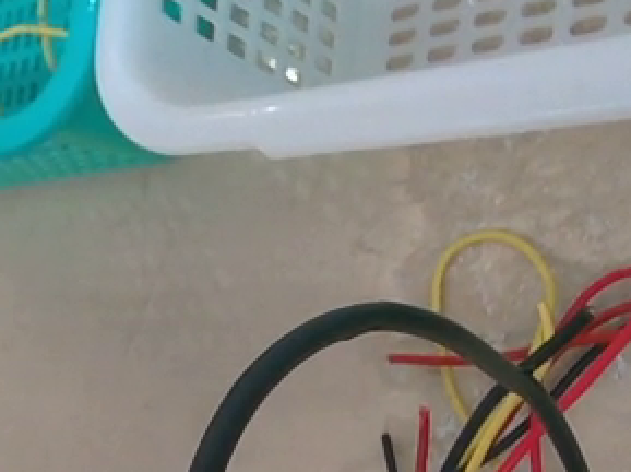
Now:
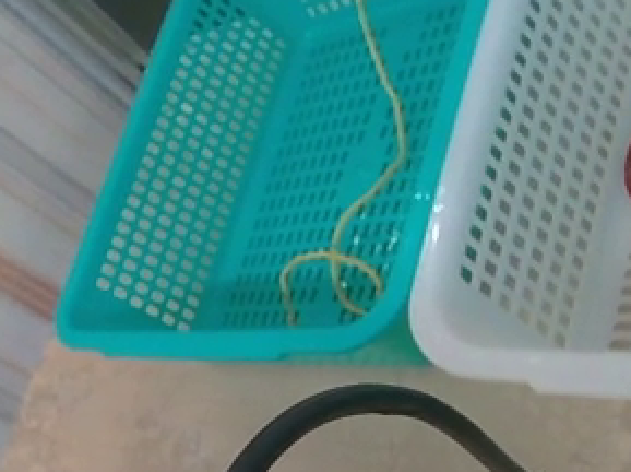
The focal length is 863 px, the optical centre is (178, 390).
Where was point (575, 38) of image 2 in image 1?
out of view
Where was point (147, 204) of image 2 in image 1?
out of view
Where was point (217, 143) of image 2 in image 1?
out of view
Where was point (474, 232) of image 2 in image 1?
out of view
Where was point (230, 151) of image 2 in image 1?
out of view
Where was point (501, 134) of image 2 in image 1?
out of view
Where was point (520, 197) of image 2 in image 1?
out of view
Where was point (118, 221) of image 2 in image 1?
out of view
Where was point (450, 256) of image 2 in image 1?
out of view
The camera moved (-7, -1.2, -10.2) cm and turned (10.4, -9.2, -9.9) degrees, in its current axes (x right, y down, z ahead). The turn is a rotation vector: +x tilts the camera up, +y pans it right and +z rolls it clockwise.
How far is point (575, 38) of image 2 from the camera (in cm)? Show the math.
In image 1: out of view, so can't triangulate
Depth: about 42.8 cm
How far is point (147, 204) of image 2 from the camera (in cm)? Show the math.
In image 1: out of view, so can't triangulate
Depth: about 59.6 cm
